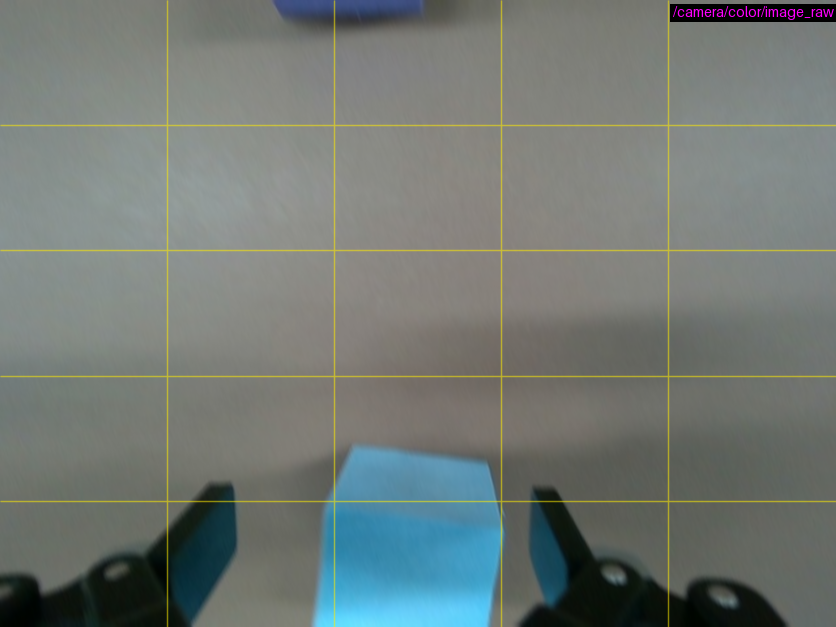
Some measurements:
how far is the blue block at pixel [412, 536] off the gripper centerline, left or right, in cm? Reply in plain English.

The left/right gap between the gripper fingers and the blue block at pixel [412, 536] measures 0.8 cm to the right.

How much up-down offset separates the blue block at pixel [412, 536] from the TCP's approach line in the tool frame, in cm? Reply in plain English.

In gripper coordinates, the vertical delta from the gripper's pointing axis to the blue block at pixel [412, 536] is 0.9 cm down.

